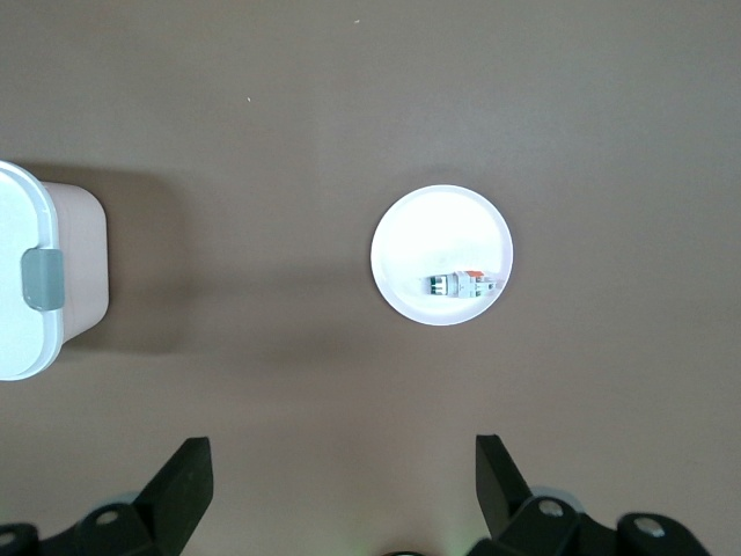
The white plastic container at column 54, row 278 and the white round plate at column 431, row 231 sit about 43 cm from each other.
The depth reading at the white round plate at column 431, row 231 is 59 cm.
